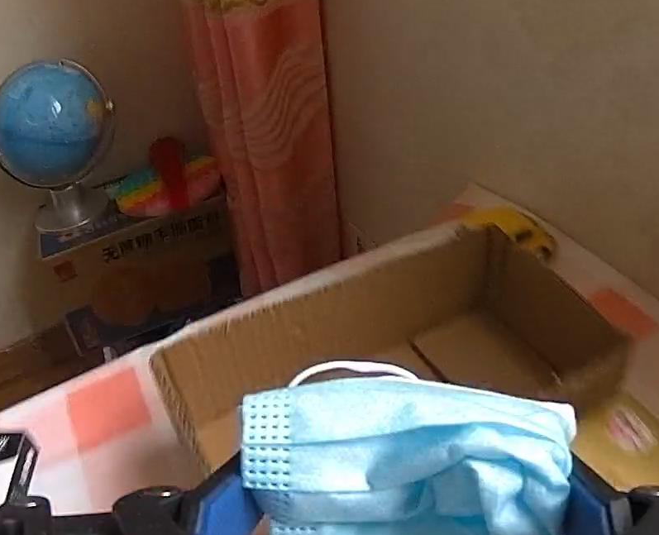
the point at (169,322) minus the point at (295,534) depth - 0.95 m.
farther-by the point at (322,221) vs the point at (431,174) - 0.25 m.
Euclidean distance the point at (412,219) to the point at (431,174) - 0.09 m.
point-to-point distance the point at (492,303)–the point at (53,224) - 0.85 m.
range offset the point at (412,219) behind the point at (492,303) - 0.35 m.
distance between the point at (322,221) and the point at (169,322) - 0.35 m.
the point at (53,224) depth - 1.01 m.
